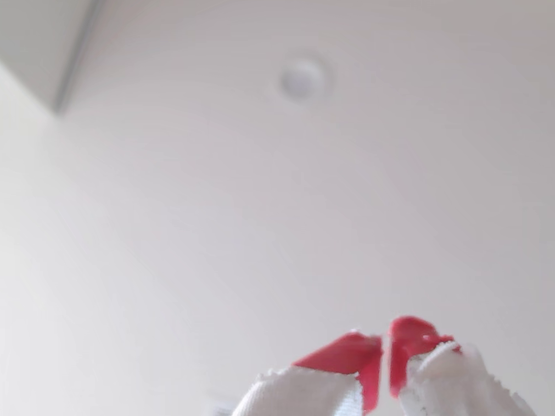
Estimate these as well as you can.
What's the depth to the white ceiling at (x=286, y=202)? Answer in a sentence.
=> I'd say 66.4 centimeters.
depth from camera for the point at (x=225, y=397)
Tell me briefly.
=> 63.7 centimeters, roughly.
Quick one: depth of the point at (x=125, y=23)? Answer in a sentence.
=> I'd estimate 70.0 centimeters.
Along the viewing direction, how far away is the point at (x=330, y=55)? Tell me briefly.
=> Roughly 68.5 centimeters from the viewpoint.
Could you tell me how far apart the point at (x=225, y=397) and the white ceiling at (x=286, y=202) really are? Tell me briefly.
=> Straight line: 20.1 centimeters.
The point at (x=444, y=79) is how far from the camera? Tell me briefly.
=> 67.4 centimeters, roughly.
